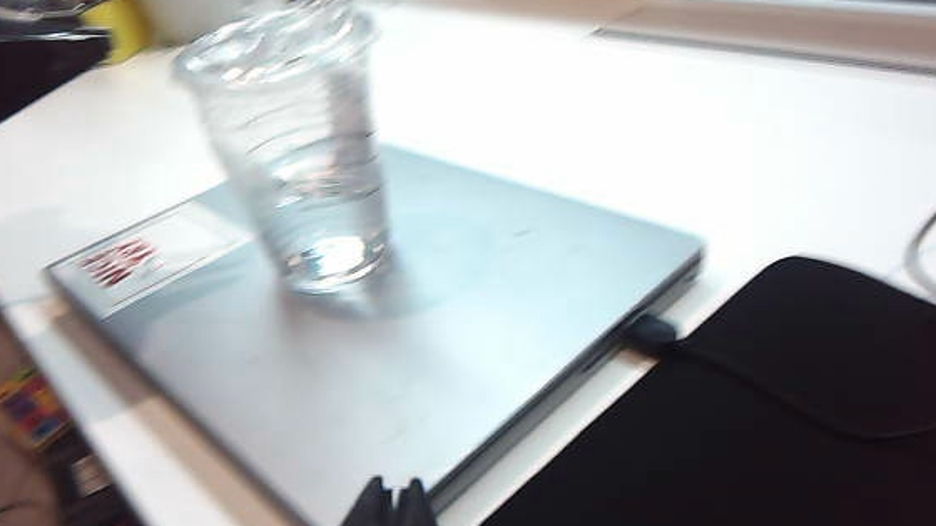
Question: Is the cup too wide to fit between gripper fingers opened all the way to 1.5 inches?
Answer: Yes.

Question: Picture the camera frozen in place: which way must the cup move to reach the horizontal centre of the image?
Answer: Right.

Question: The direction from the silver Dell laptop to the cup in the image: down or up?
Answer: Up.

